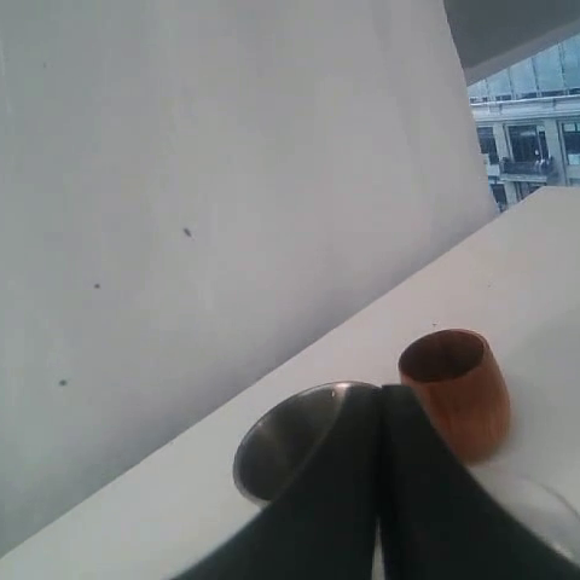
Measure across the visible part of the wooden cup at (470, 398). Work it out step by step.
Physical span ≈ 9.0 cm
Edges: (425, 336), (503, 442)
Apparent span = sqrt((503 - 425)^2 + (442 - 336)^2) = 132 px
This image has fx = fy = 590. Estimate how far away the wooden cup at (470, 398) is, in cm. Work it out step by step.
Depth = focal length * physical span / apparent span = 590 * 9.0 / 132 = 40.2 cm
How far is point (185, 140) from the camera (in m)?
0.586
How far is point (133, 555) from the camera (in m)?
0.417
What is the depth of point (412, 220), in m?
0.808
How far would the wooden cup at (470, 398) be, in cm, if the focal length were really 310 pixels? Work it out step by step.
Depth = focal length * physical span / apparent span = 310 * 9.0 / 132 = 21.1 cm
